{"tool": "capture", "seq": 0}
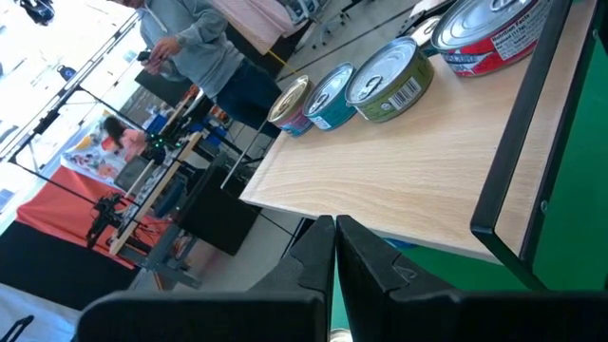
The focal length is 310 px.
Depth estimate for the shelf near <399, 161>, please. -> About 253 millimeters.
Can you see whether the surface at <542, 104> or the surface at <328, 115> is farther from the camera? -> the surface at <328, 115>
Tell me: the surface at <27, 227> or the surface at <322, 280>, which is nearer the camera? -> the surface at <322, 280>
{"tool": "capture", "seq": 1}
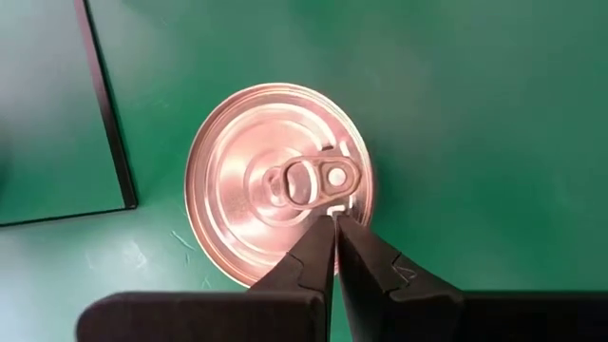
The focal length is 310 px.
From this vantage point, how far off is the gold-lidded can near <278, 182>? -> The gold-lidded can near <278, 182> sits about 121 millimeters away.
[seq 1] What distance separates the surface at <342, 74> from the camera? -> 157 millimeters or so.
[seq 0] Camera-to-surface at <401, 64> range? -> Estimated at 280 millimeters.
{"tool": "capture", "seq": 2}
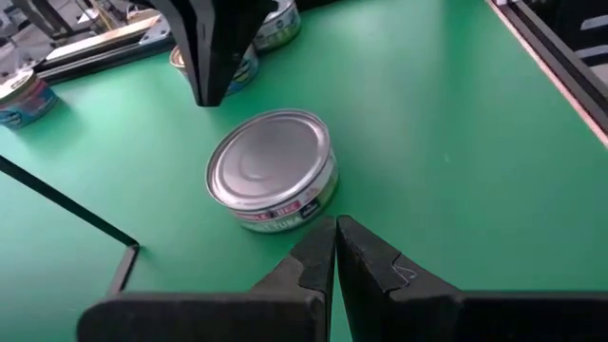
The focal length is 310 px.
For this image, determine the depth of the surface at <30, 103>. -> That's 419 millimeters.
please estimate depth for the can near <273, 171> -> I'd say 187 millimeters.
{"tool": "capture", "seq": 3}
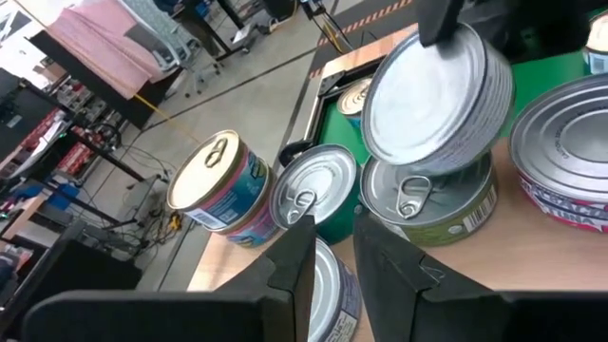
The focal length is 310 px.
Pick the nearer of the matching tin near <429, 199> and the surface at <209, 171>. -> I'd say the matching tin near <429, 199>.
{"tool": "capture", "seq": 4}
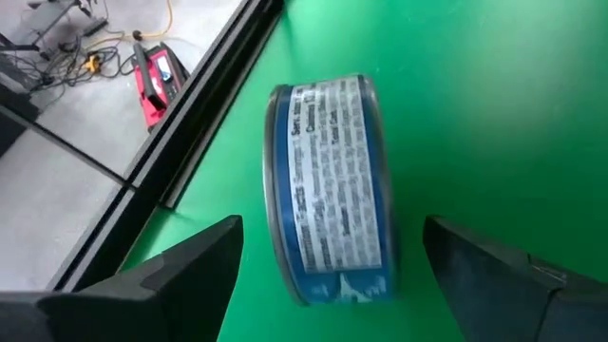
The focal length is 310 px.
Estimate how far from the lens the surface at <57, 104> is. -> Around 1886 millimeters.
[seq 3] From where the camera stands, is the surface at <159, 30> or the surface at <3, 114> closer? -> The surface at <3, 114>, it seems.
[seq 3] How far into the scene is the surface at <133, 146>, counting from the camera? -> About 4203 millimeters.
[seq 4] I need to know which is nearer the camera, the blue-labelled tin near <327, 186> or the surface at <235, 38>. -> Should be the blue-labelled tin near <327, 186>.
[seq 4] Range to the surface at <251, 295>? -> Around 153 millimeters.
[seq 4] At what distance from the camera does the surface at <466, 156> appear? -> Approximately 159 millimeters.
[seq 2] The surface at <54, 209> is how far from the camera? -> Depth: 284 millimeters.
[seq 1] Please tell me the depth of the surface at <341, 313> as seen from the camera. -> Roughly 159 millimeters.
